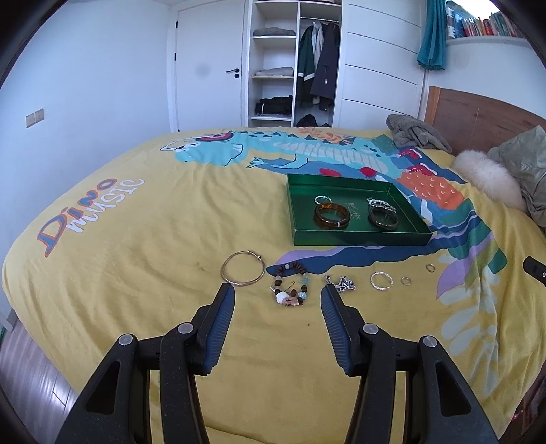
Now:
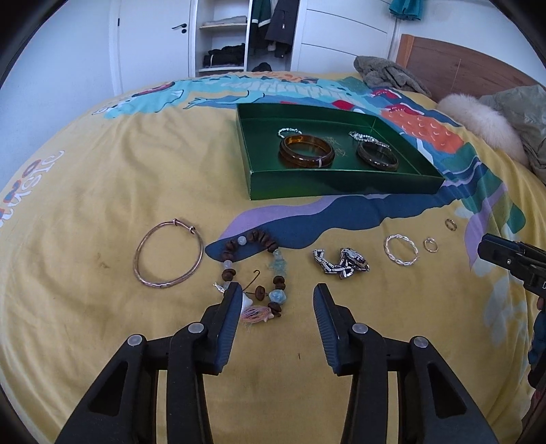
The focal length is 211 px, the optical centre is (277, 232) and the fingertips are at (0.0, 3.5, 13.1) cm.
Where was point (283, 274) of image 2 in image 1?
[306, 284]
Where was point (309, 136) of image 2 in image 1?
[335, 203]
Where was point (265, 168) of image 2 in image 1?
[304, 227]
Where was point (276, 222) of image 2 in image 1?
[307, 258]
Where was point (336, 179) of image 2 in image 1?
[347, 236]
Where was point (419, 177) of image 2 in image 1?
[412, 234]
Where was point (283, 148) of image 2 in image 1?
[316, 213]
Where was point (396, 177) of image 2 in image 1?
[393, 235]
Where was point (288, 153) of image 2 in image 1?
[319, 217]
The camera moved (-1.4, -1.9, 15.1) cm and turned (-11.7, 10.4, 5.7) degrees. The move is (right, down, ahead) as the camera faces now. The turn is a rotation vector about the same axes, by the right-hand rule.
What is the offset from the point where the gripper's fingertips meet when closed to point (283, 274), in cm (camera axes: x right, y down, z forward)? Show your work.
Same point in image 1: (306, 284)
Lens distortion: too large to triangulate
Depth by eye ~ 16.3 cm
Right of the camera = (x - centre x) * depth / focal length = (283 - 277) * 16.3 / 211 = 0.5 cm
Down from the camera = (y - centre y) * depth / focal length = (274 - 232) * 16.3 / 211 = 3.2 cm
Offset = (right, down, depth) - fingertips = (0.5, 3.2, 16.3) - (0.0, 3.5, 13.1) = (0.5, -0.3, 3.2) cm
Between the fingers? no
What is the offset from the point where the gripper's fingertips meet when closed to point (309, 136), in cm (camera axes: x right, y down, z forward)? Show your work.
Same point in image 1: (335, 203)
Lens distortion: too large to triangulate
Depth by eye ~ 28.7 cm
Right of the camera ~ 4.7 cm
Down from the camera ~ -14.3 cm
Offset = (right, down, depth) - fingertips = (4.7, -14.3, 28.7) - (0.0, 3.5, 13.1) = (4.7, -17.8, 15.6) cm
Between the fingers? no
